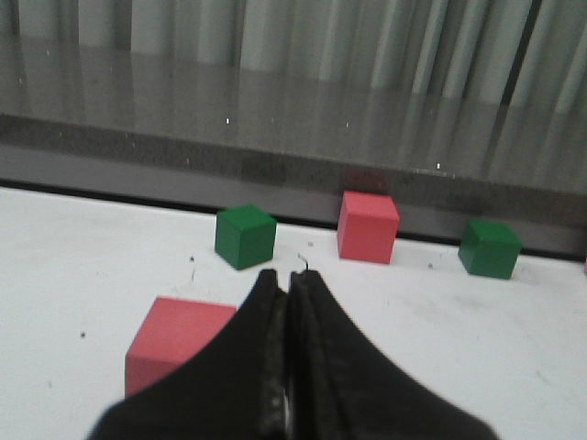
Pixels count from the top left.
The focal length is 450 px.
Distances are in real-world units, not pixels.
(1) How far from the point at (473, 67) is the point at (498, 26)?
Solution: about 10 cm
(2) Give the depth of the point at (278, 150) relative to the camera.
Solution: about 56 cm
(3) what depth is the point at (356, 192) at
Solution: about 57 cm
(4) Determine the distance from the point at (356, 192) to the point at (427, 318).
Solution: about 19 cm
